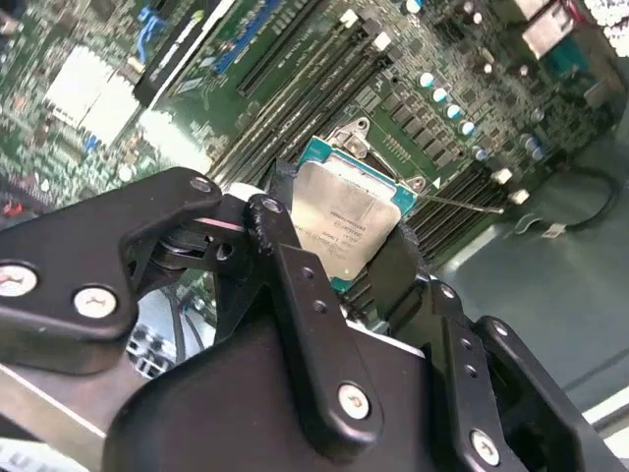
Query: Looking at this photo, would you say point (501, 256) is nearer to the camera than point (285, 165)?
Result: Nope
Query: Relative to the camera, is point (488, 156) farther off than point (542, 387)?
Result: Yep
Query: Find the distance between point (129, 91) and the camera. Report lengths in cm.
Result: 23.1 cm
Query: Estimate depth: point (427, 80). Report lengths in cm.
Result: 23.1 cm
